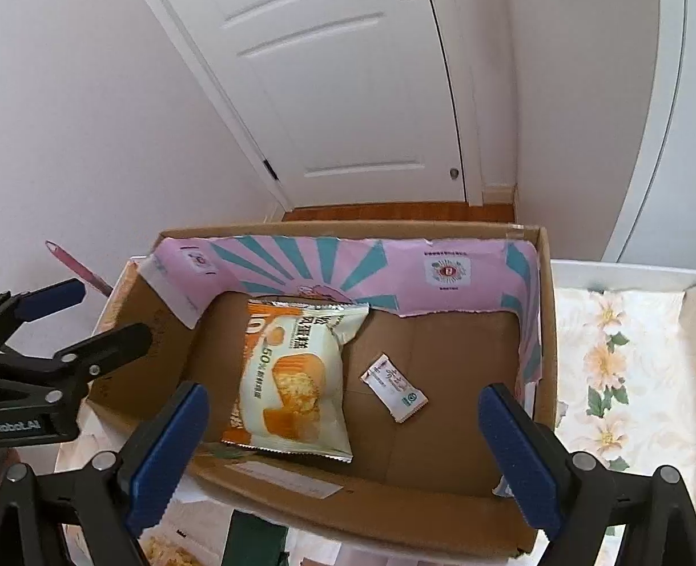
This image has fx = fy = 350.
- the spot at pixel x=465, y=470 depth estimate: 200 millimeters
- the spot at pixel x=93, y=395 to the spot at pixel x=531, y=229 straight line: 335 millimeters
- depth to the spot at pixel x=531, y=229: 174 millimeters
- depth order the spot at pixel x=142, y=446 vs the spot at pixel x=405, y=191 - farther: The spot at pixel x=405, y=191
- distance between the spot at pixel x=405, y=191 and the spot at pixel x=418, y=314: 1139 millimeters
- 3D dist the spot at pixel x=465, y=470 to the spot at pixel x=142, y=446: 202 millimeters
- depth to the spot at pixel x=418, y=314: 266 millimeters
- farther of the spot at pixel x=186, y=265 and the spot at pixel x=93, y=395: The spot at pixel x=186, y=265
